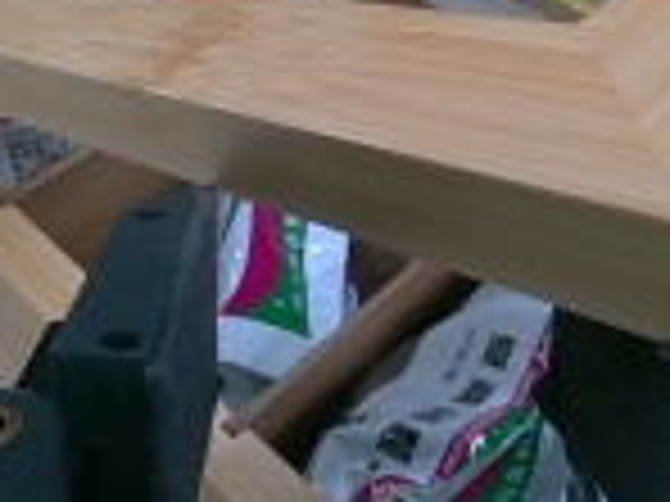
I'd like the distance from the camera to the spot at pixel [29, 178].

~202 mm

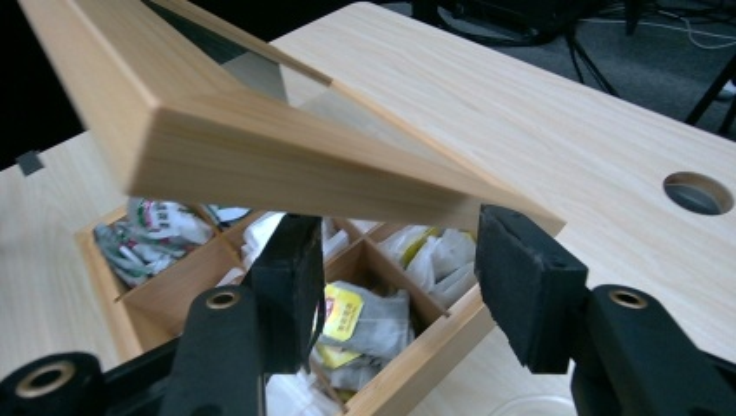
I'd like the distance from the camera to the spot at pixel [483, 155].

~376 mm

